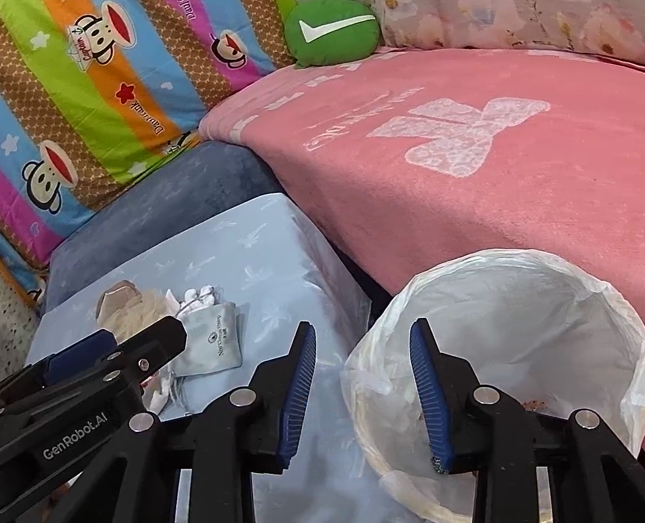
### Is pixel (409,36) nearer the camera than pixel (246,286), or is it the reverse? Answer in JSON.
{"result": "pixel (246,286)"}

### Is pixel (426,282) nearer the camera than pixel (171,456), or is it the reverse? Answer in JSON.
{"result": "pixel (171,456)"}

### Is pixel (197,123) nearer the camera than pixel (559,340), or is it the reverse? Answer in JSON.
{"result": "pixel (559,340)"}

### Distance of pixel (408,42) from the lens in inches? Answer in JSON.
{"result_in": 38.5}

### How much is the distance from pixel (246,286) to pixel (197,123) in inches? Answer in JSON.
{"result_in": 35.1}

